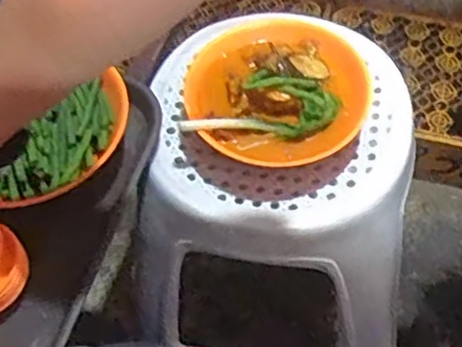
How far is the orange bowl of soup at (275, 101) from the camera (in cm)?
63.2
